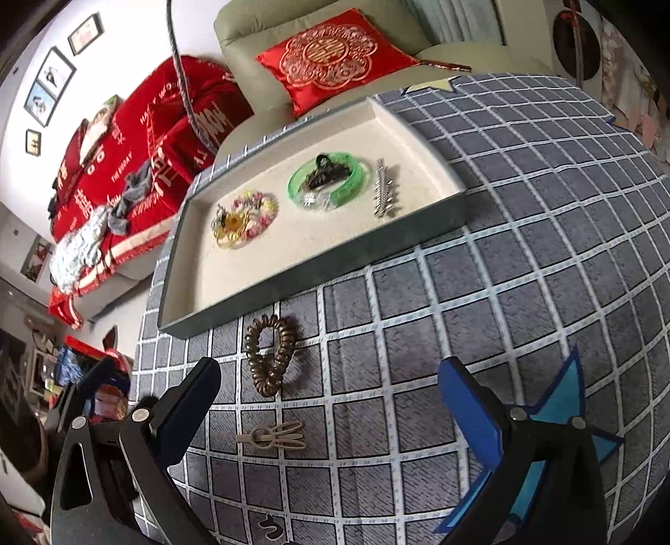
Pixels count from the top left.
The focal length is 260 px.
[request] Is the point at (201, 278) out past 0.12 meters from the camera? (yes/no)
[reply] Yes.
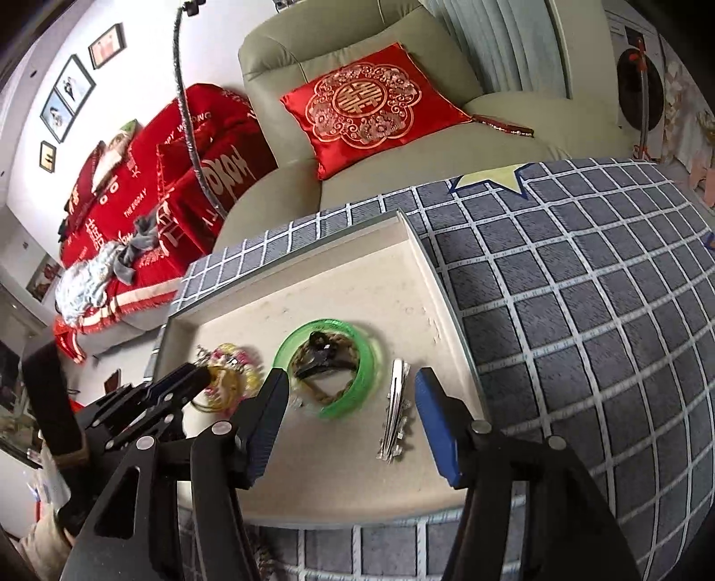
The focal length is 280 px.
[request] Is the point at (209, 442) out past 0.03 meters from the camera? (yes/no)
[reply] Yes.
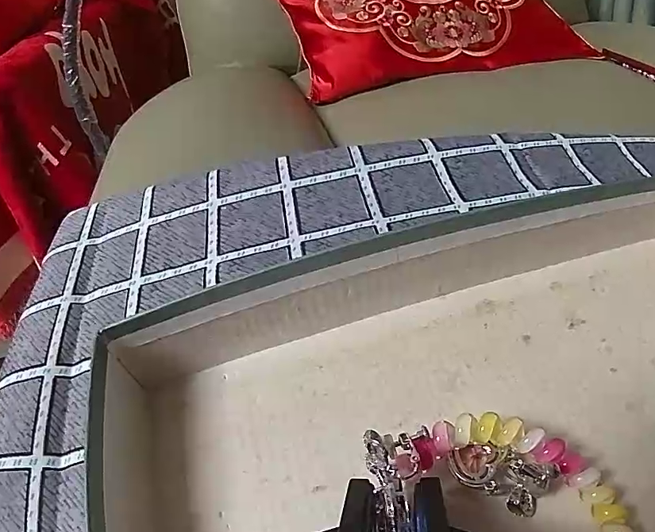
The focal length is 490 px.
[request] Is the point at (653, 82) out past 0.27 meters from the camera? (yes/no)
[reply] Yes.
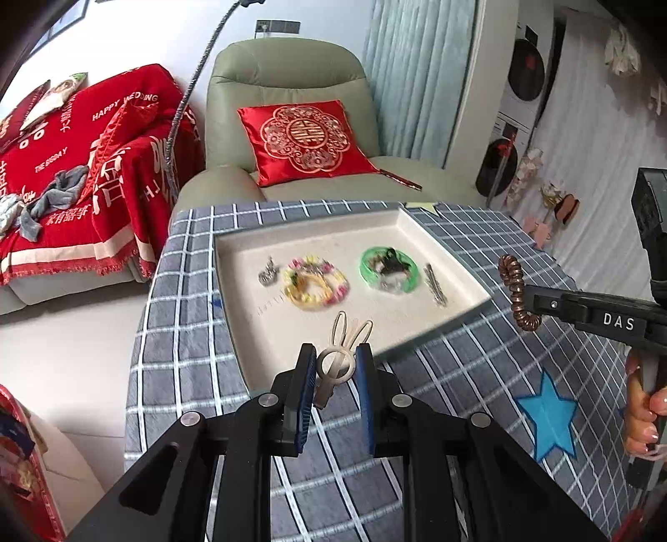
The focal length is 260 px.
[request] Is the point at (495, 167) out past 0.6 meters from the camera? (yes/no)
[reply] Yes.
